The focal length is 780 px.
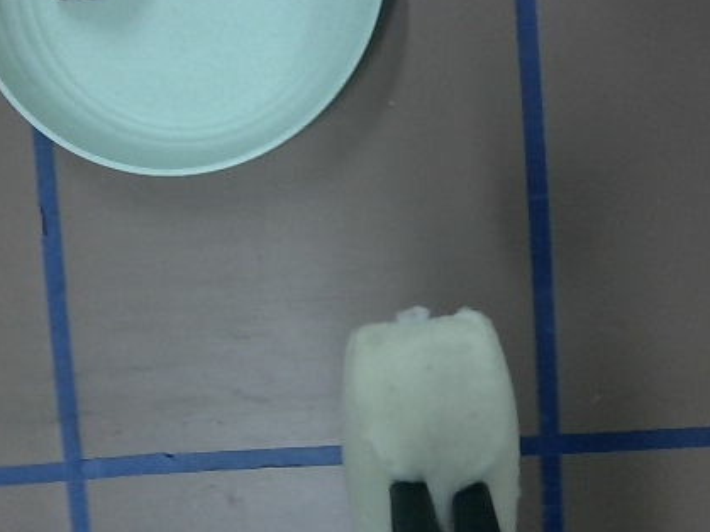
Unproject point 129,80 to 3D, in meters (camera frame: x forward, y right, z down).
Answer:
(0.383, -0.110, -0.090)

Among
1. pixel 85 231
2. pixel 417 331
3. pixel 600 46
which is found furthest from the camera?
pixel 85 231

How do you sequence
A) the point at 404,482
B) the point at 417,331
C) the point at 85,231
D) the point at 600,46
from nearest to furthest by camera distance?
the point at 404,482 → the point at 417,331 → the point at 600,46 → the point at 85,231

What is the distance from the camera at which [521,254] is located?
1.238 feet

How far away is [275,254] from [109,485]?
0.147 metres

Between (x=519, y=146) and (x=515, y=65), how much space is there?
3.9 centimetres

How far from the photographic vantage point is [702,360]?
0.374 metres

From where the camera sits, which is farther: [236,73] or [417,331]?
[236,73]

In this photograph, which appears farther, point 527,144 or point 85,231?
point 85,231

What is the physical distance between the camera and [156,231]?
394 mm

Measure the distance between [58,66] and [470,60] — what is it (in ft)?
0.655

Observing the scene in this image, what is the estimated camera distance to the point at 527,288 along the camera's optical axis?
379 mm

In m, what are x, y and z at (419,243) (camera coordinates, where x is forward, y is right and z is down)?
(0.382, 0.031, -0.011)

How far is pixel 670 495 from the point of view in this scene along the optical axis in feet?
1.252

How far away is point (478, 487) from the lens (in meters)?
0.154

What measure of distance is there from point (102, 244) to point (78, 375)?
0.068m

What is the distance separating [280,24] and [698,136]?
20.6 centimetres

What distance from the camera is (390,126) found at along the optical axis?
37.8cm

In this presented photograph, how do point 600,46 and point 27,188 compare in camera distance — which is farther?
point 27,188

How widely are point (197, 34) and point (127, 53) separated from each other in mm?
35

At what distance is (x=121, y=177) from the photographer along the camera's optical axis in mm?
393

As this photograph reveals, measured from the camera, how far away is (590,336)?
37.8 centimetres

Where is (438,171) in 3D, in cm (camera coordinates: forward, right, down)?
(37.8, 4.0, -4.6)
